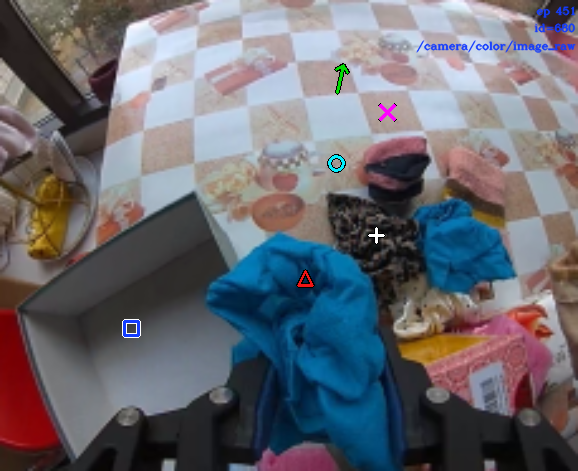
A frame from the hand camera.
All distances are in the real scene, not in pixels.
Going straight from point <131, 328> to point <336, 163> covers 27.4 cm.
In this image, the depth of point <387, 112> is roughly 34.1 cm.
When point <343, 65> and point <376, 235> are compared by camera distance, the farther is point <343, 65>.
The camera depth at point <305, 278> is 9.2 cm.
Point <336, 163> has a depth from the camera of 32.5 cm.
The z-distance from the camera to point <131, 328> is 28.5 cm.
